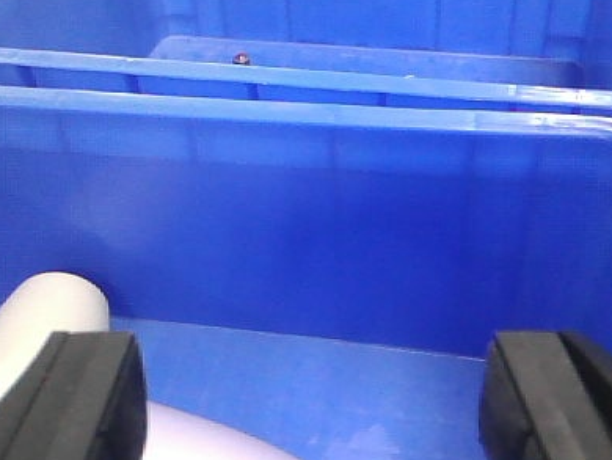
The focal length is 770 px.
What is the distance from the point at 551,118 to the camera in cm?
34.7

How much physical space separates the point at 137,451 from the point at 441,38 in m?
0.627

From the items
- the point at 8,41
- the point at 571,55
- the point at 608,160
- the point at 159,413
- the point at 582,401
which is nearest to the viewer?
the point at 582,401

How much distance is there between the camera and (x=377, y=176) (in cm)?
37.1

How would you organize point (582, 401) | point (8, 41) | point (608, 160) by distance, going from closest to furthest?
point (582, 401), point (608, 160), point (8, 41)

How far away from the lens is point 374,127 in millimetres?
352

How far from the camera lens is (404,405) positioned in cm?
42.8

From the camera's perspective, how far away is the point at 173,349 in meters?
0.462

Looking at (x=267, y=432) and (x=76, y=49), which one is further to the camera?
(x=76, y=49)

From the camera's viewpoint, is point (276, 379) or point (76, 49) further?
point (76, 49)

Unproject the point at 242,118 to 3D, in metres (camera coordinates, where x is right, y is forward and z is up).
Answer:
(-0.030, 0.363, 0.053)

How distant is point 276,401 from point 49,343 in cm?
33.3

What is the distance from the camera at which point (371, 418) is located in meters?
0.424

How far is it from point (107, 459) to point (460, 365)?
37.0 centimetres

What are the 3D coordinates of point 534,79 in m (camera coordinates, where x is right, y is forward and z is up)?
(0.194, 0.656, 0.129)

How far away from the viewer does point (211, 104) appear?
0.369m

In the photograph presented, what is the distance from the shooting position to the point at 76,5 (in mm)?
588

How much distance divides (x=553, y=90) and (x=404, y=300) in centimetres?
13.5

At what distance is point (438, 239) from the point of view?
15.38 inches

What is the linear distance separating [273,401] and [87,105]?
18.7 centimetres

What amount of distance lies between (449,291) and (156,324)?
18.0cm

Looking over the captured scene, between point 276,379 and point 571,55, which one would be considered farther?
point 571,55

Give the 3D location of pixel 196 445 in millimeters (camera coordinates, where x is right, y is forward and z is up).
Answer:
(-48, 353, -95)
